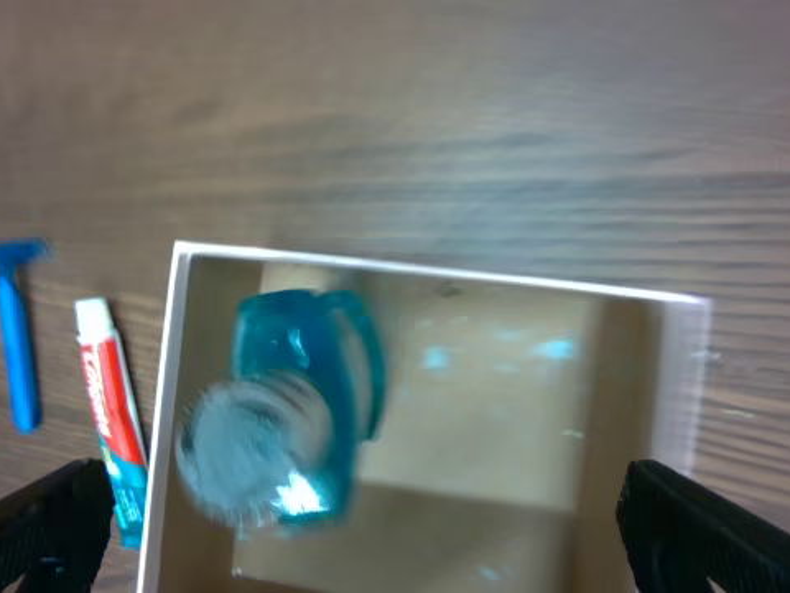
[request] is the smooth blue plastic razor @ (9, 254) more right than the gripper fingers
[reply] No.
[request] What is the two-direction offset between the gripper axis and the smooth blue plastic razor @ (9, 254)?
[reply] Left by 20.8 cm, down by 3.8 cm.
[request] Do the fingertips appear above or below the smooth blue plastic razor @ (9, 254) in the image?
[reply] Below.
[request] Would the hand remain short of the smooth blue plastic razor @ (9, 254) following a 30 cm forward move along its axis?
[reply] No.
